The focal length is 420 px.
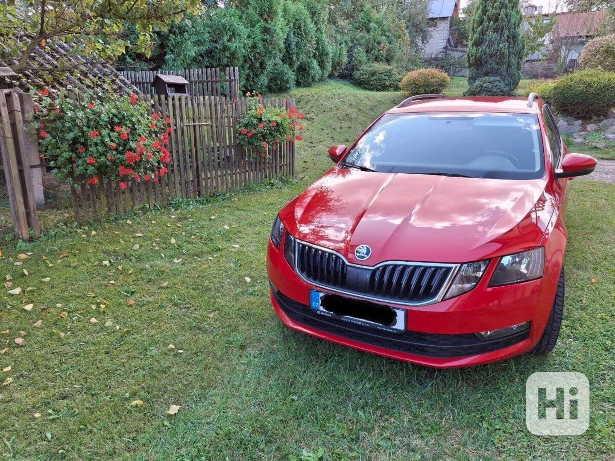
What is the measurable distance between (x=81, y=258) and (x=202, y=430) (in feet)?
9.43

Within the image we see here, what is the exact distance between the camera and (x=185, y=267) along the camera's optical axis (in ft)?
14.1

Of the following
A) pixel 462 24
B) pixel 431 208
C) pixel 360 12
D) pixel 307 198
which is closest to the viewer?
pixel 431 208

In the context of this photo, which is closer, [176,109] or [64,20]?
[64,20]

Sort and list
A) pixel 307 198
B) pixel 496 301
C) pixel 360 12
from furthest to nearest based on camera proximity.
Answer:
pixel 360 12 > pixel 307 198 > pixel 496 301

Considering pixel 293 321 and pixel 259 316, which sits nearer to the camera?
pixel 293 321

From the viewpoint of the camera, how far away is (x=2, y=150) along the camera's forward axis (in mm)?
4445

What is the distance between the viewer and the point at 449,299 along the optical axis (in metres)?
2.15

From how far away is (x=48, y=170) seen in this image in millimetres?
5289

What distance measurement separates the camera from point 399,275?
2.23m

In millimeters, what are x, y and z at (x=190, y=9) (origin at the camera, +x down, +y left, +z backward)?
(-2252, 1194, -4281)

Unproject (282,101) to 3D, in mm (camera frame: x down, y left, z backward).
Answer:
(-2402, 474, -7840)

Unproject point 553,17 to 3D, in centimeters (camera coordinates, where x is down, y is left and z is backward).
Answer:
(-1126, -1299, -2217)

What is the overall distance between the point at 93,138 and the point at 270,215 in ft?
8.02

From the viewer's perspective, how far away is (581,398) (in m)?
2.42

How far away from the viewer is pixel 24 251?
448 centimetres

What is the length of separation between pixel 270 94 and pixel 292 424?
46.1ft

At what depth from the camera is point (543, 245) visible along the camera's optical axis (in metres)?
2.36

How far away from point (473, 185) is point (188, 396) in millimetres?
2300

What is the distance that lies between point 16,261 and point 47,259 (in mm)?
287

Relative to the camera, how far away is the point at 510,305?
2188mm

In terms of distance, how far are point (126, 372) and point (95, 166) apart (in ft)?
10.3

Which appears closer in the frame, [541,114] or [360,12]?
[541,114]
